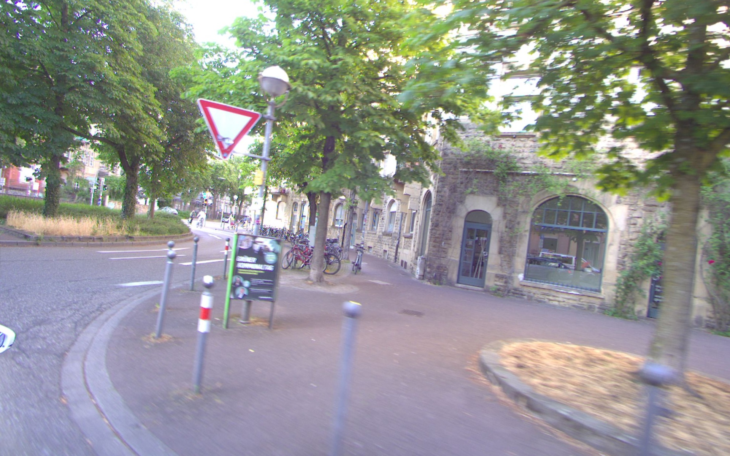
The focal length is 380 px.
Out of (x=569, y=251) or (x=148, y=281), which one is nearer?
(x=148, y=281)

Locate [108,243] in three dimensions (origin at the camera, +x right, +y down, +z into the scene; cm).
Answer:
(-913, 16, 1327)

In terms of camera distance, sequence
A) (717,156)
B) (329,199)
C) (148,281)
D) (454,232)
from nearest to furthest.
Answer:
(717,156) < (148,281) < (329,199) < (454,232)

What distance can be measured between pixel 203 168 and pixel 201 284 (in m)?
21.5

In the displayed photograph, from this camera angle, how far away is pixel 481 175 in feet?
42.9

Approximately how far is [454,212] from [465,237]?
96 centimetres

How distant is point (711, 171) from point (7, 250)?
45.6 feet

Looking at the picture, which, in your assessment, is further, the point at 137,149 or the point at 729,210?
the point at 137,149

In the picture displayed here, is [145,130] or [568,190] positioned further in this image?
[145,130]

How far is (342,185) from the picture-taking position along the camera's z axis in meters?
7.61

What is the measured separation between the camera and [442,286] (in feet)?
43.7

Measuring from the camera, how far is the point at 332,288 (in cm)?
946

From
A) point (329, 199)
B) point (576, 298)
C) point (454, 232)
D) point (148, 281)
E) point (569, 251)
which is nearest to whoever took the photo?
point (148, 281)

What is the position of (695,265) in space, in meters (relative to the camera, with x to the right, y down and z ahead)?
(3.56, 0.28, 4.07)

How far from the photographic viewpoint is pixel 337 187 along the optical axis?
292 inches

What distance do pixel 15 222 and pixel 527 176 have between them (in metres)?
16.8

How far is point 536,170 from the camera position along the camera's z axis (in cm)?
1204

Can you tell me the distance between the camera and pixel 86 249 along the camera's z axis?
38.4ft

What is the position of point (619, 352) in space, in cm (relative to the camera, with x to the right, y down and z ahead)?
(449, 195, 666)

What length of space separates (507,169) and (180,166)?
754 inches

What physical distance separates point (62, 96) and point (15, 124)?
2768 mm

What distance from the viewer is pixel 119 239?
14.0 metres

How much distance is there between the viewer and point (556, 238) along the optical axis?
1650 centimetres
